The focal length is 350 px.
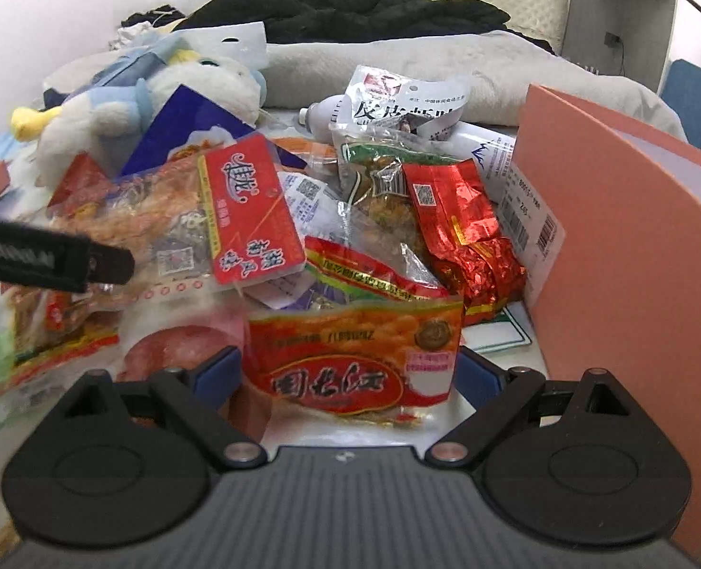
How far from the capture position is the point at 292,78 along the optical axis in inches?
15.11

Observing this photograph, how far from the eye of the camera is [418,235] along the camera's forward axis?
0.663 ft

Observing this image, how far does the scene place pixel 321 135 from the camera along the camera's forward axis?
30.2 centimetres

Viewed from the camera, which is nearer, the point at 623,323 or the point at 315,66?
the point at 623,323

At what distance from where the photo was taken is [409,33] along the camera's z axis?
527 millimetres

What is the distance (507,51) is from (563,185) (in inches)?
22.30

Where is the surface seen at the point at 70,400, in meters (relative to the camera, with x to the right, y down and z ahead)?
(-0.068, 0.029, 0.063)

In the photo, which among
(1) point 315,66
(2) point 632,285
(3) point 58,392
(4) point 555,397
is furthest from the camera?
(1) point 315,66

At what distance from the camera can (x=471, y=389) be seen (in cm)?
11.0

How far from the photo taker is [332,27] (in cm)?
46.3

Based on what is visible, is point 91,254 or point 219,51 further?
point 219,51

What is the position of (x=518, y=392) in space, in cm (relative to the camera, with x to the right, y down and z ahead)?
(4.1, 2.7, 7.7)

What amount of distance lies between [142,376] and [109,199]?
0.411ft

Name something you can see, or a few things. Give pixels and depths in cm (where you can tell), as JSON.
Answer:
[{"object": "red foil pouch", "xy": [465, 238], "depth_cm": 20.3}, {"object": "green-topped clear bag", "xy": [380, 172]}, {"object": "orange-red packet", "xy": [356, 357], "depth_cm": 12.3}, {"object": "orange box", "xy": [627, 210], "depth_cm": 10.6}]

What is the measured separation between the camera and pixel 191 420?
0.214ft

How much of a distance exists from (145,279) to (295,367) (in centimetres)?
11.1

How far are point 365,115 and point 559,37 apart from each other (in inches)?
74.94

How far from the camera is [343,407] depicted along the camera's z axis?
0.136m
